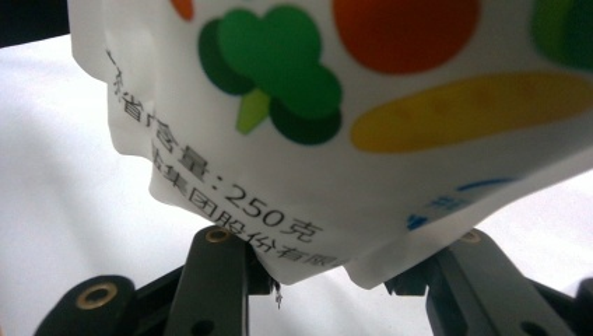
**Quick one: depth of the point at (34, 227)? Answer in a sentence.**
The point at (34, 227) sits about 0.153 meters away.

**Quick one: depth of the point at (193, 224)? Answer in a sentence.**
The point at (193, 224) sits about 0.152 meters away.

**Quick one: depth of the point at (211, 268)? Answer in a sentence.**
The point at (211, 268) sits about 0.065 meters away.

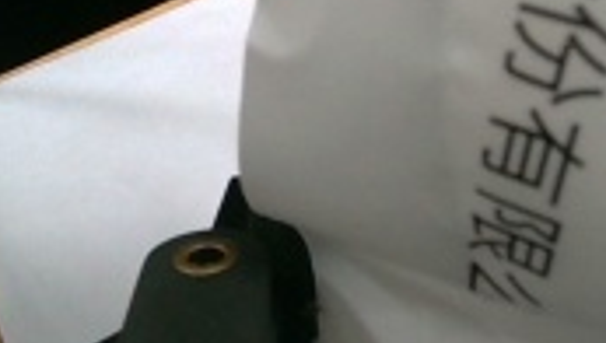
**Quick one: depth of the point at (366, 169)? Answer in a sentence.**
The point at (366, 169) sits about 0.069 meters away.

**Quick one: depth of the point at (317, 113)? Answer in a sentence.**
The point at (317, 113) sits about 0.070 meters away.

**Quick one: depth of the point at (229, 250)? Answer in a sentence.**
The point at (229, 250) sits about 0.082 meters away.

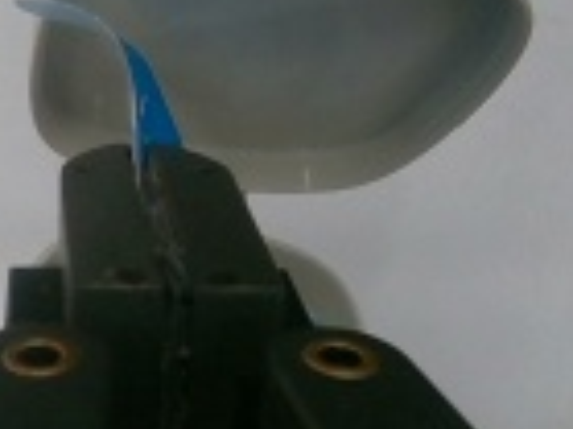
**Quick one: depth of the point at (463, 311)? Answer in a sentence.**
The point at (463, 311) sits about 0.320 meters away.

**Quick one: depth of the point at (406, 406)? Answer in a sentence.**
The point at (406, 406) sits about 0.077 meters away.

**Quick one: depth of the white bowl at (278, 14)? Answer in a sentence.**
The white bowl at (278, 14) sits about 0.144 meters away.

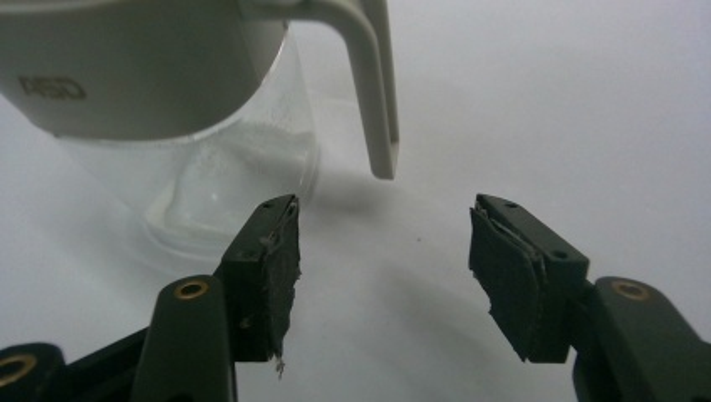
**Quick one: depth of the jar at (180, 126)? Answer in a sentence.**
The jar at (180, 126) sits about 0.091 meters away.

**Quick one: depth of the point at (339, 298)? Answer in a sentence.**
The point at (339, 298) sits about 0.137 meters away.

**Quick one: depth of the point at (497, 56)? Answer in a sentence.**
The point at (497, 56) sits about 0.206 meters away.

